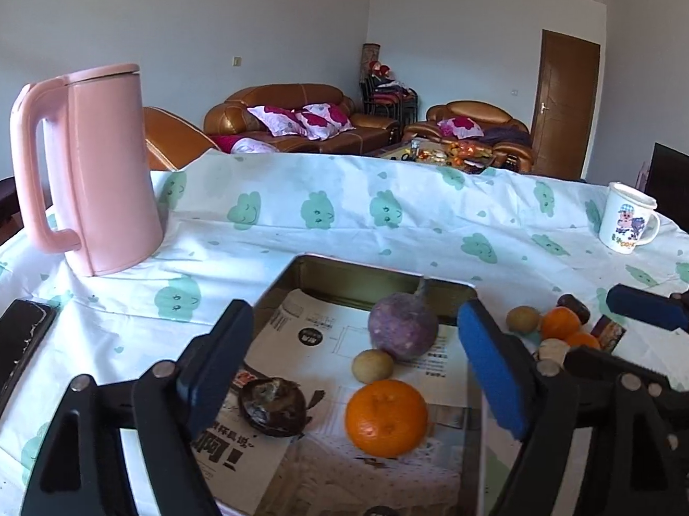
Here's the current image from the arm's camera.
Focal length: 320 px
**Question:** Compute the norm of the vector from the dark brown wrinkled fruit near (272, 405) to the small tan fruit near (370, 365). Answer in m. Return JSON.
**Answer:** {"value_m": 0.068}

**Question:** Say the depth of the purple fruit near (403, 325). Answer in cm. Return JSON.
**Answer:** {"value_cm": 19.8}

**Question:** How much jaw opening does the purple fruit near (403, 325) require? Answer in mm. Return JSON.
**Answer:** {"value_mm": 45}

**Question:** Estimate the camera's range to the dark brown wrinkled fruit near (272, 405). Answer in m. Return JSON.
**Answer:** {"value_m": 0.149}

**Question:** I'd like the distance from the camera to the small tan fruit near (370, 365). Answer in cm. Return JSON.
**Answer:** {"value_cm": 18.8}

